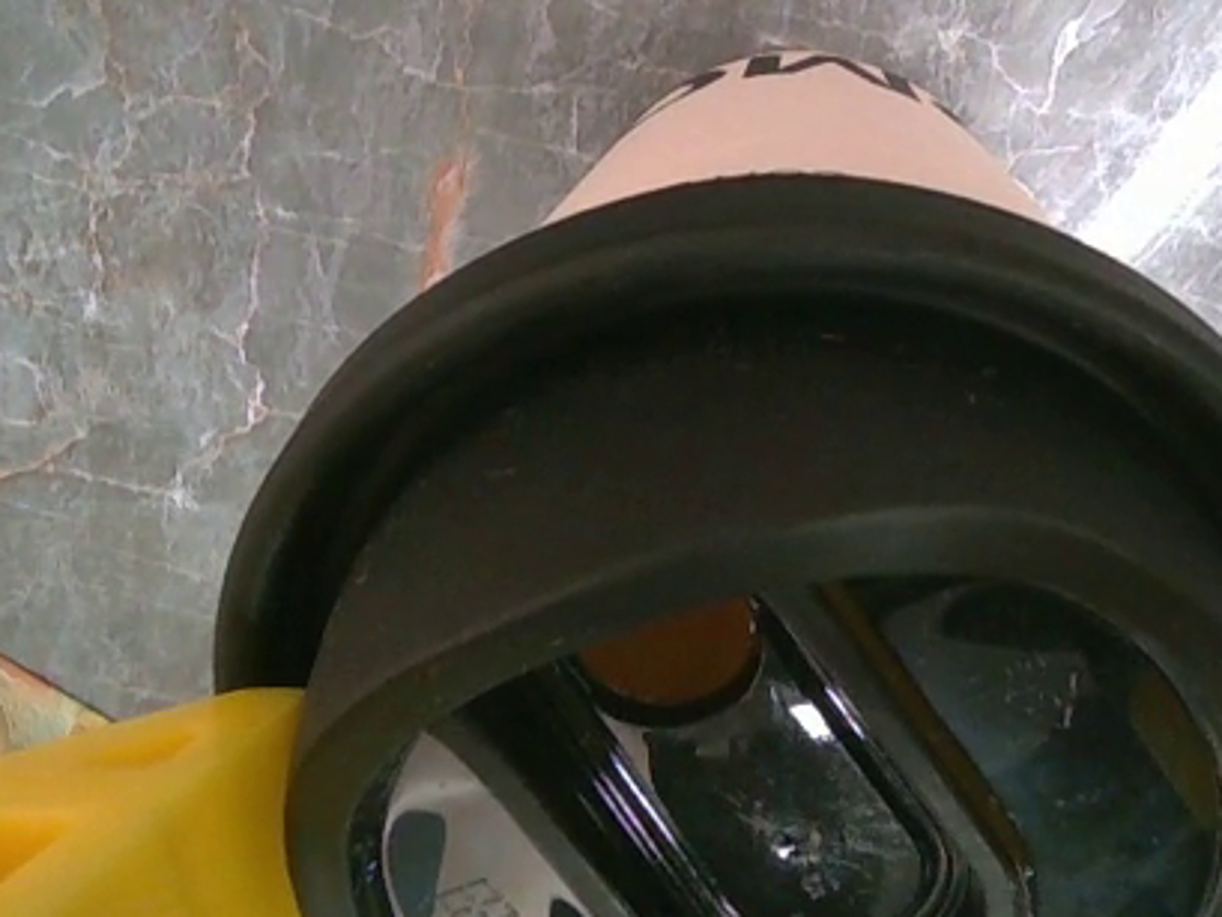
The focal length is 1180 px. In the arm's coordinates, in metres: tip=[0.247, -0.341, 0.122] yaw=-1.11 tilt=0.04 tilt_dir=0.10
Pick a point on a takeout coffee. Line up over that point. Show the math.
Takeout coffee: pixel (799, 455)
Going straight down, the gripper lands at: (798, 742)
Error right in the picture ≈ 0.001 m
Error up in the picture ≈ 0.034 m
Picture right, in the arm's axes = (cos(yaw), sin(yaw)) = (cos(-1.11), sin(-1.11)) = (0.445, -0.896)
Picture up, in the arm's axes = (-sin(yaw), cos(yaw)) = (0.896, 0.445)
Move = error right × picture right + error up × picture up = 0.001 × (0.445, -0.896) + 0.034 × (0.896, 0.445) = (0.031, 0.014) m
Target = tip + move = (0.247, -0.341) + (0.031, 0.014) = (0.278, -0.327) m
Length of the move = √(0.031² + 0.014²) = 0.034 m
Lined up before moving (within 0.02 m)? 0.034 ≥ 0.02, so no
